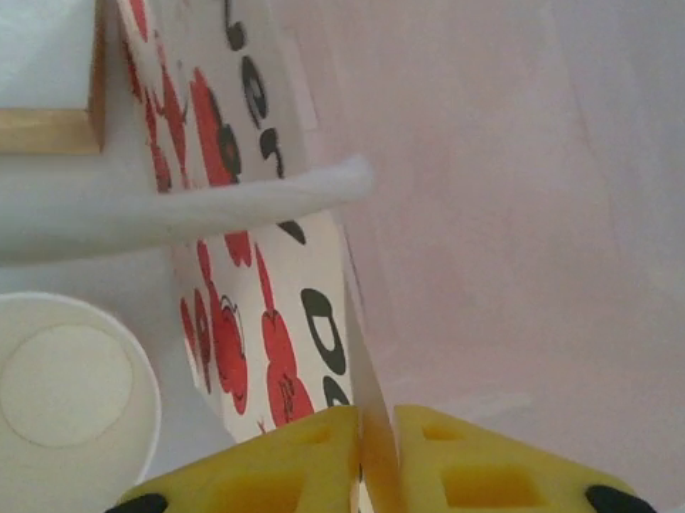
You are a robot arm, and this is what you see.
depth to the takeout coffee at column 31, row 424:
28.4 cm
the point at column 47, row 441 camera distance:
28.6 cm
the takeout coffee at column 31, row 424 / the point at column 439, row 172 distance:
28.3 cm
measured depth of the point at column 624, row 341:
43.0 cm
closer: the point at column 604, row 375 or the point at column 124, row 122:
the point at column 124, row 122
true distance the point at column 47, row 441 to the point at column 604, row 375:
36.4 cm
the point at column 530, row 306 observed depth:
39.8 cm
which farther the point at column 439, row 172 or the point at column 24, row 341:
the point at column 439, row 172
